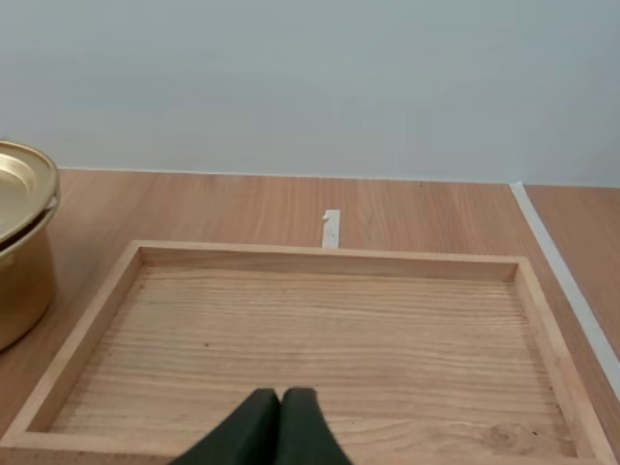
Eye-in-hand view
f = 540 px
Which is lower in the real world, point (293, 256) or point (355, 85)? point (293, 256)
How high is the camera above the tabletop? 220 millimeters
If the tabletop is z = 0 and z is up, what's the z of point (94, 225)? 0 millimeters
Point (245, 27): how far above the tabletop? 127 millimeters
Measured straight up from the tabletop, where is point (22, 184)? 69 millimeters
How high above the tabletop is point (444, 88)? 84 millimeters
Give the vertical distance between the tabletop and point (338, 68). 98 millimeters
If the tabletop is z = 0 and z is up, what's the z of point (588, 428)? 23 millimeters
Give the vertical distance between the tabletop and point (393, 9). 142 millimeters
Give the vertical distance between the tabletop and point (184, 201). 0 millimeters
